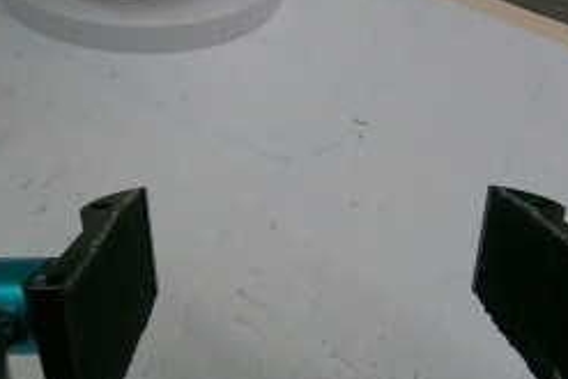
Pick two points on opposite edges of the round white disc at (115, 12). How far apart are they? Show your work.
Physical size ≈ 14.0 cm
Endpoints: (12, 12), (274, 12)
Size in pixels = 274 − 12 = 262 px
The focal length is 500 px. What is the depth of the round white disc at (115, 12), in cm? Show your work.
Distance from the camera = focal length × physical size / size in pixels = 500 × 14.0 / 262 = 26.7 cm
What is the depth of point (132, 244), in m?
0.101
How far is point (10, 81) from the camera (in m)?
0.231
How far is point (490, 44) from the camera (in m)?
0.292
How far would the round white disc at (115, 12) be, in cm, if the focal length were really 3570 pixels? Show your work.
Distance from the camera = focal length × physical size / size in pixels = 3570 × 14.0 / 262 = 190.8 cm
